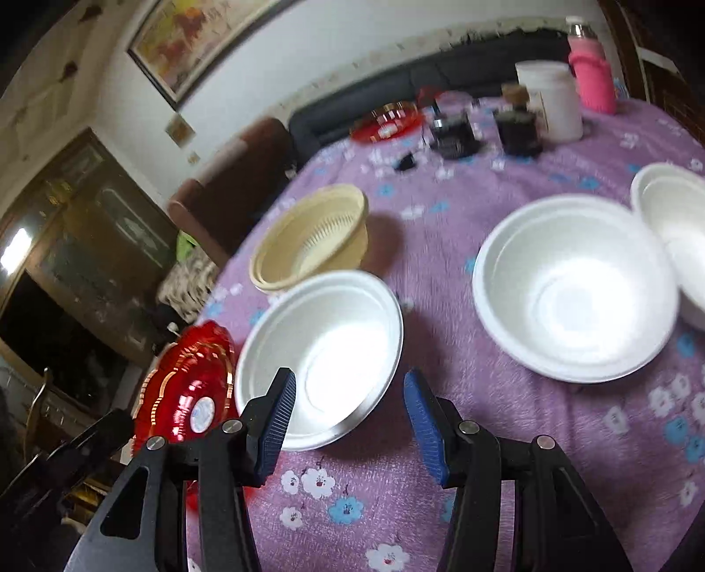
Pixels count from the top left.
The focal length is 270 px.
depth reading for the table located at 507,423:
0.12 meters.
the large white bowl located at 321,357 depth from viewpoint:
0.21 meters.
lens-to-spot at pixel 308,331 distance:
0.21 meters.
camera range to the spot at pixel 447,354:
0.17 meters.
